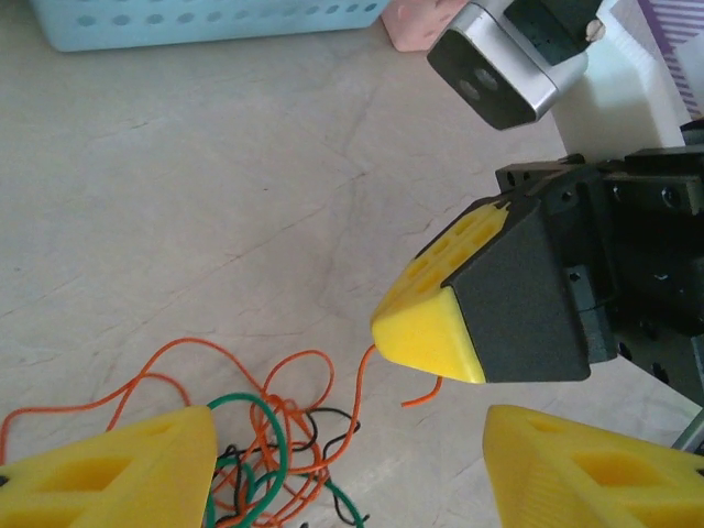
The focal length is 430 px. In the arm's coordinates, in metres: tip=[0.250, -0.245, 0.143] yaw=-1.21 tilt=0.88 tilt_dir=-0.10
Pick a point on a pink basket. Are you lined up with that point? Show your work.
Pink basket: at (414, 22)
Where the gripper would land, going straight down: (219, 415)
Error right in the picture: about 0.097 m
Error up in the picture: about 0.239 m
Picture right, in the arm's axes = (cos(yaw), sin(yaw)) = (cos(-1.21), sin(-1.21)) = (0.353, -0.936)
Picture up, in the arm's axes = (-sin(yaw), cos(yaw)) = (0.936, 0.353)
Move = error right * picture right + error up * picture up = 0.097 * (0.353, -0.936) + 0.239 * (0.936, 0.353) = (0.258, -0.006) m
Goal = tip + move = (0.250, -0.245) + (0.258, -0.006) = (0.508, -0.251) m
Length of the move = sqrt(0.258^2 + (-0.006)^2) = 0.258 m
Lined up (within 0.02 m)? 0.258 >= 0.02, so no
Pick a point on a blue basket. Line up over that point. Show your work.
Blue basket: at (74, 24)
Where the gripper would land, going straight down: (219, 415)
Error right in the picture: about -0.081 m
Error up in the picture: about 0.160 m
Picture right, in the arm's axes = (cos(yaw), sin(yaw)) = (cos(-1.21), sin(-1.21)) = (0.353, -0.936)
Picture up, in the arm's axes = (-sin(yaw), cos(yaw)) = (0.936, 0.353)
Move = error right * picture right + error up * picture up = -0.081 * (0.353, -0.936) + 0.160 * (0.936, 0.353) = (0.121, 0.132) m
Goal = tip + move = (0.250, -0.245) + (0.121, 0.132) = (0.371, -0.113) m
Length of the move = sqrt(0.121^2 + 0.132^2) = 0.179 m
Already lined up (within 0.02 m)? 0.179 >= 0.02, so no
